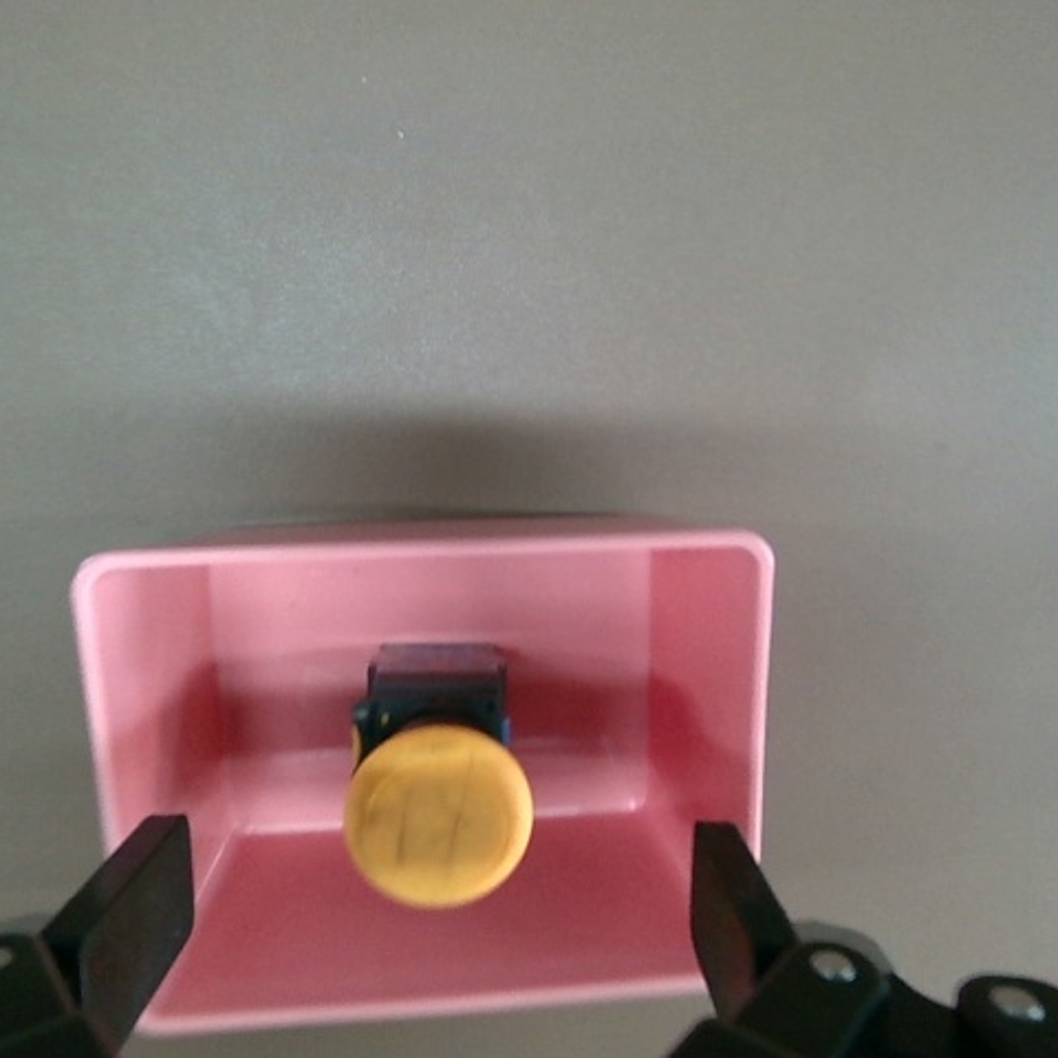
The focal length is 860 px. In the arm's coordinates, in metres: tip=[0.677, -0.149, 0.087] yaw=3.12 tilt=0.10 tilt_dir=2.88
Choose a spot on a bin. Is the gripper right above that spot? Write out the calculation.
Bin: at (704, 664)
Spot straight below the gripper: (448, 826)
Gap right in the image ≈ 0.067 m
Gap up in the image ≈ 0.018 m
Image right, in the arm's axes = (cos(yaw), sin(yaw)) = (cos(3.12), sin(3.12)) = (-1.000, 0.022)
Image up, in the arm's axes = (-sin(yaw), cos(yaw)) = (-0.022, -1.000)
Move = gap right · image right + gap up · image up = 0.067 · (-1.000, 0.022) + 0.018 · (-0.022, -1.000) = (-0.067, -0.017) m
New position = tip + move = (0.677, -0.149) + (-0.067, -0.017) = (0.610, -0.166) m
Length of the move = √((-0.067)² + (-0.017)²) = 0.069 m
Lined up (within 0.02 m)? 0.069 ≥ 0.02, so no
